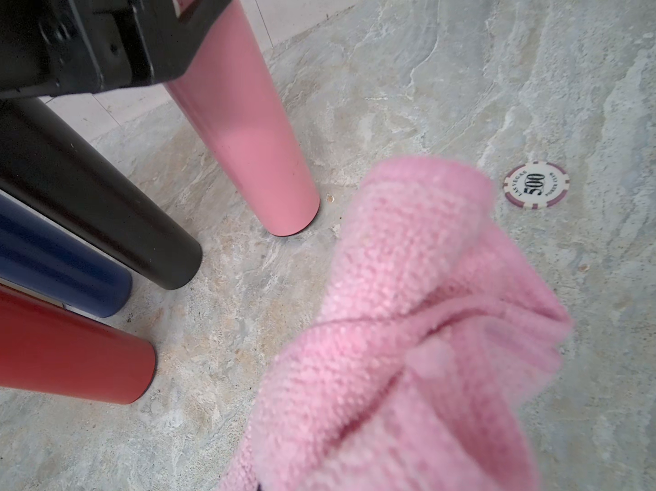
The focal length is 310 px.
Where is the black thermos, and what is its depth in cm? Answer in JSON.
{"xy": [79, 197], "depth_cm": 24.1}
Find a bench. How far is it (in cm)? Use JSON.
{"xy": [645, 329], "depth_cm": 18.2}
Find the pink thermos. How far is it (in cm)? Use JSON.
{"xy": [243, 132], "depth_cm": 21.3}
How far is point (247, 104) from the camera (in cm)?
20.2
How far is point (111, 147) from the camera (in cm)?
55.3
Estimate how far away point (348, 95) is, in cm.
36.0
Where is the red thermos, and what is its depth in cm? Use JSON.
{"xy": [8, 329], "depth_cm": 20.7}
